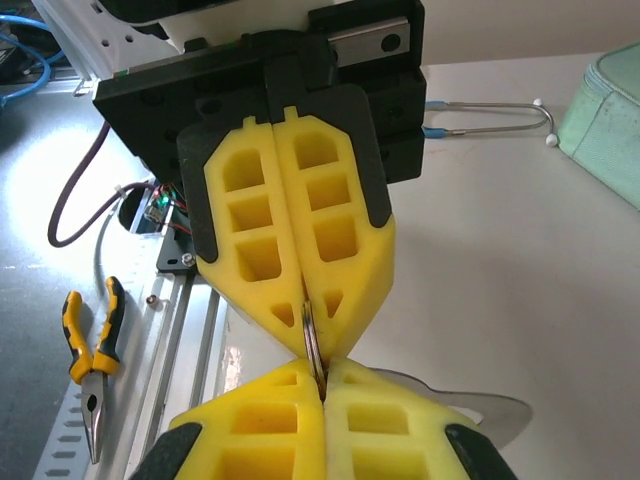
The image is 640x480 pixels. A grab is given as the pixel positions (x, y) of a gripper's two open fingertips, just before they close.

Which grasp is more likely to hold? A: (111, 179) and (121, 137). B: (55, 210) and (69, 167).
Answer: A

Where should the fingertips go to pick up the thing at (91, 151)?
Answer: [[81, 223], [84, 181]]

